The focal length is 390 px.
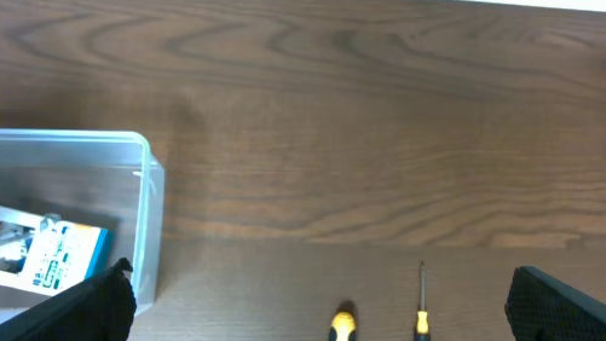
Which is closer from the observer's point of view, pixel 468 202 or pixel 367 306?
pixel 367 306

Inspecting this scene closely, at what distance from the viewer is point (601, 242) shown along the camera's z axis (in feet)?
1.584

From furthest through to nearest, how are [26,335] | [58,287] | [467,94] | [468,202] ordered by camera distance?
[467,94] → [468,202] → [58,287] → [26,335]

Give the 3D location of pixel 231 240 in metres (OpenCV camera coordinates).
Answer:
(-0.083, 0.081, 0.466)

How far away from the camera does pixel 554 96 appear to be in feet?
1.736

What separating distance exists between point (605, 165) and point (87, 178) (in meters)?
0.663

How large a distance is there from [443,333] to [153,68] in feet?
1.584

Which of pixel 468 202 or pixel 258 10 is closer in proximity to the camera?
pixel 468 202

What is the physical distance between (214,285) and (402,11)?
443 mm

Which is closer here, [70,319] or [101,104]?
[70,319]

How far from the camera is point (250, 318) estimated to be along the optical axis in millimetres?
446

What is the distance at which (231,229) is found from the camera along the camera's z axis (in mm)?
468

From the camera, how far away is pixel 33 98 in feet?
1.626

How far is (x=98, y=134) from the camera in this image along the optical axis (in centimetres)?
39.6

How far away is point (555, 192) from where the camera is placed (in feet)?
1.626

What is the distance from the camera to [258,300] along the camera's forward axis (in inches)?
17.76

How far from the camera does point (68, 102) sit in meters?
0.497

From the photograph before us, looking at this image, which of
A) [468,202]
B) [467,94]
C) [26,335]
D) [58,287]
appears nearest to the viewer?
[26,335]

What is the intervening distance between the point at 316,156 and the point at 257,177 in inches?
3.06

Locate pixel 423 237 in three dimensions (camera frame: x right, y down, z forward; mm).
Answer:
(147, 81, 475)

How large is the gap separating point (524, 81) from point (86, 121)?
0.583 meters

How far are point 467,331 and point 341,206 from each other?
204 millimetres

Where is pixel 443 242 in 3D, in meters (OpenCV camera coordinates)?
(0.171, 0.087, 0.475)
